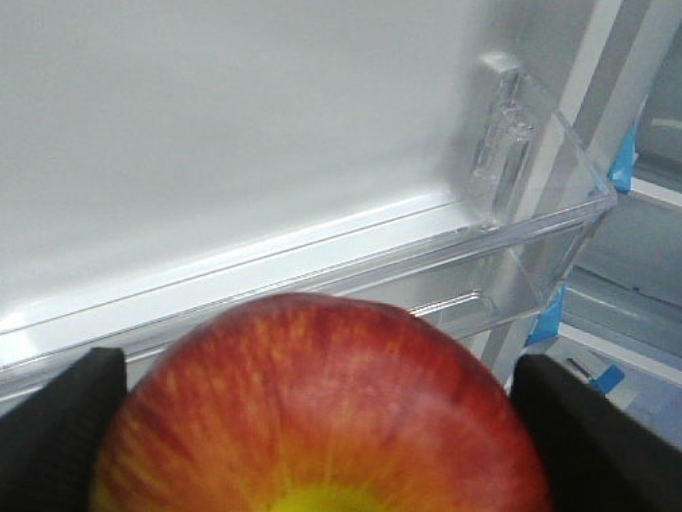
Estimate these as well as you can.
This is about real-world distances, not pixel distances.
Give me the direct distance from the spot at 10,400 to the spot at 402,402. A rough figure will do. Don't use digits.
Eleven inches
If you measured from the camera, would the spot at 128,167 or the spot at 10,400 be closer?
The spot at 128,167
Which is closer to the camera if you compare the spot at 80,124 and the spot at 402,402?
The spot at 402,402
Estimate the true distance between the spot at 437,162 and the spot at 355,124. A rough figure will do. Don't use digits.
Two inches
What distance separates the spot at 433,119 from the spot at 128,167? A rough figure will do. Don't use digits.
Five inches
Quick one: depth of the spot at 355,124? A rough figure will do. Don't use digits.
Ten inches
